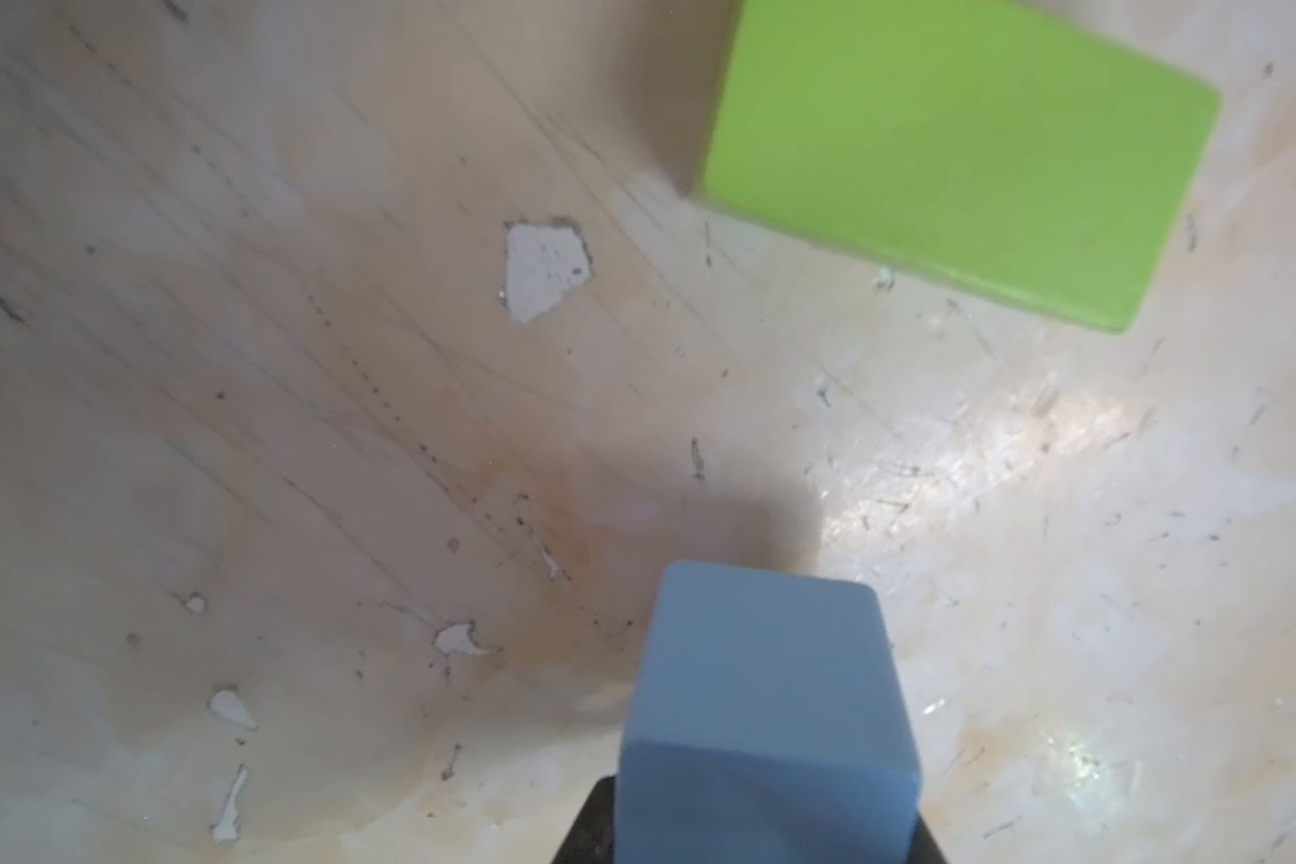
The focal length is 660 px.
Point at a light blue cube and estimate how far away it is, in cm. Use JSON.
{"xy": [771, 780], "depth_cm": 6.6}
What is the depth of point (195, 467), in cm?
8.8
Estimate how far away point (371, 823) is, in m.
0.11
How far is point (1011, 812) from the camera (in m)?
0.13
